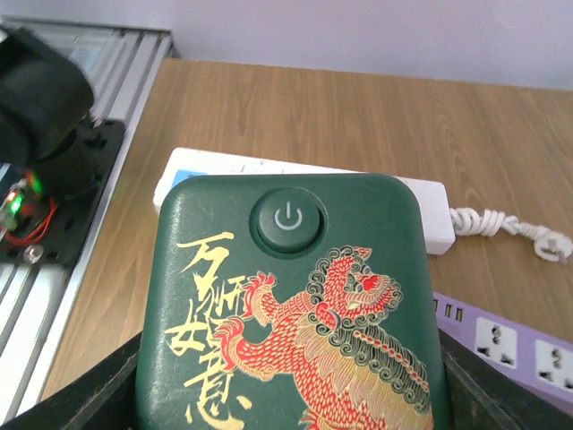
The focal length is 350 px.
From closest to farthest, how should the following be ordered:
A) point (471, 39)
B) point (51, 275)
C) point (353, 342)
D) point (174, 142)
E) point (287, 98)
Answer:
point (353, 342) → point (51, 275) → point (174, 142) → point (287, 98) → point (471, 39)

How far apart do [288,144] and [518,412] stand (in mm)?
406

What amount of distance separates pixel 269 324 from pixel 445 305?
284mm

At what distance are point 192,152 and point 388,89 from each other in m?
0.32

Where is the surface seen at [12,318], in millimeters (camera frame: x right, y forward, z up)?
(-235, 296, -87)

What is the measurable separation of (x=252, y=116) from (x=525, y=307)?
1.241ft

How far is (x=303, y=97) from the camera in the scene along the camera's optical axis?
0.50m

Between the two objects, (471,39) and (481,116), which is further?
(471,39)

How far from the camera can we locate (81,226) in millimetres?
341

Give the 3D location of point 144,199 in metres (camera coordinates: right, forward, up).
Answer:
(-0.154, 0.376, 0.018)

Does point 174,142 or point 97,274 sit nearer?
point 97,274

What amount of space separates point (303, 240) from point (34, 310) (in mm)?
332

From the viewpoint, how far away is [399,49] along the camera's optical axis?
0.56 metres

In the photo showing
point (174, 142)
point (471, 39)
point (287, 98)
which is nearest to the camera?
point (174, 142)

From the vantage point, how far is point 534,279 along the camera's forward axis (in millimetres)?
359

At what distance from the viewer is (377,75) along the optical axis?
0.55m

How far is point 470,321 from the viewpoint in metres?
0.30

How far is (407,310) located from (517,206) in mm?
431

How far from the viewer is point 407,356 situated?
6.1 centimetres

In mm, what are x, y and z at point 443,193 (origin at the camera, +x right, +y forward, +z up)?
(167, 375, 24)

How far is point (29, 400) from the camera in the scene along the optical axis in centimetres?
26.3

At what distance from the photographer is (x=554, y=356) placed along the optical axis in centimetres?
28.4
